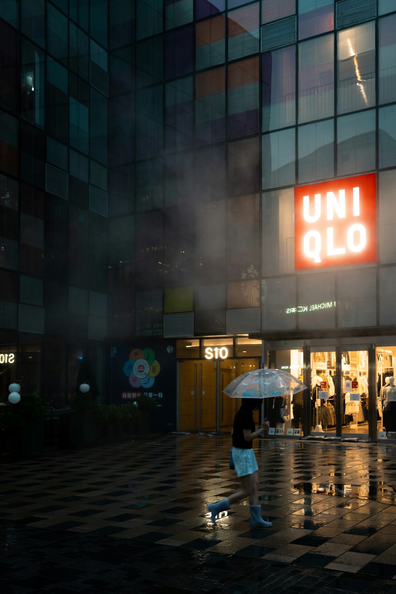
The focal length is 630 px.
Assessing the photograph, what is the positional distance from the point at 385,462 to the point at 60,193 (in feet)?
44.4

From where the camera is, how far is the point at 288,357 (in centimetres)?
1950

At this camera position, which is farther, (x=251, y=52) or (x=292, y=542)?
(x=251, y=52)

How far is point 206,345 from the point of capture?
69.4 feet

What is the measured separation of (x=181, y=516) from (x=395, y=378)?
1149cm

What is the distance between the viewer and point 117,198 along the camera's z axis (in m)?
23.1

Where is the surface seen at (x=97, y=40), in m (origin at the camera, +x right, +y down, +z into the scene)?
(-3.71, -9.49, 23.19)

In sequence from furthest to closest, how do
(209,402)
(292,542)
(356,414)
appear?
(209,402) → (356,414) → (292,542)

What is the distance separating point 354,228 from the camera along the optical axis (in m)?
17.8

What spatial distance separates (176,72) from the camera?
22.1m

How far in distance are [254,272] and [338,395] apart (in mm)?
4504

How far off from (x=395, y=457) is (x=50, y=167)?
545 inches

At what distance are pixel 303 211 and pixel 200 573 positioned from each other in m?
14.8

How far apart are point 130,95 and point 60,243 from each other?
21.2 ft

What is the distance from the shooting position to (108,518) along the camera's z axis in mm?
7508

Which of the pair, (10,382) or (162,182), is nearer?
(10,382)

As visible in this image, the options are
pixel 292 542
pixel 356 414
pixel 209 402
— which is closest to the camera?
pixel 292 542

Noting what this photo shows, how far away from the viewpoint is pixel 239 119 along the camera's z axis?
20.4 meters

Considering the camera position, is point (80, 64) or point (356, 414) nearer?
point (356, 414)

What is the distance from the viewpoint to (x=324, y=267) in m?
18.2

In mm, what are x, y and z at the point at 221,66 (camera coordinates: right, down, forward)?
(790, -7724, 21016)

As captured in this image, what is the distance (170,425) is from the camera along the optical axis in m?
21.4

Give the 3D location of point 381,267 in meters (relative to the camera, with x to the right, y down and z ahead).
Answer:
(5.07, -0.82, 17.36)
